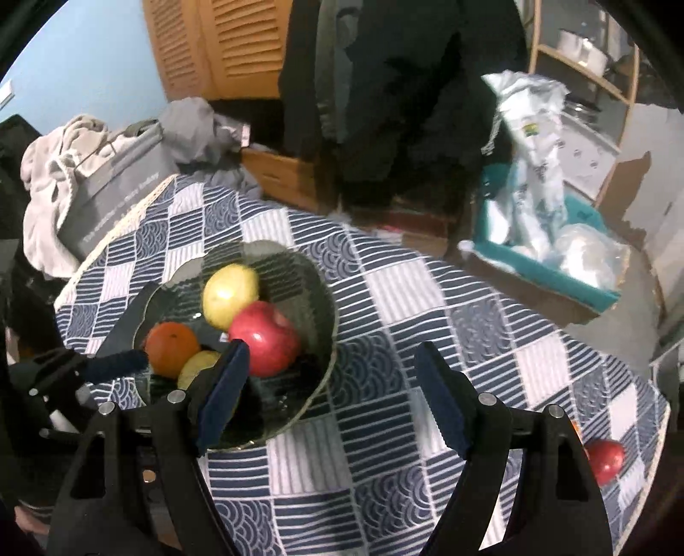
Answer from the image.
How far is the surface at (326,418) from where the picture was taken? (Unit: centimetres)
=> 21.6 centimetres
is the surface at (369,352) nearer to camera compared to the surface at (293,320)
=> yes
Compared with the surface at (363,241), is the surface at (372,158) farther from the camera?
=> yes
What's the straight distance from the surface at (326,418) over to the surface at (268,490)? (Unit: centimetres)
=> 9.2 centimetres
What's the camera-distance offset of the surface at (503,312) beyond the surface at (268,490)? (Unit: centimetres)
=> 8.5 centimetres
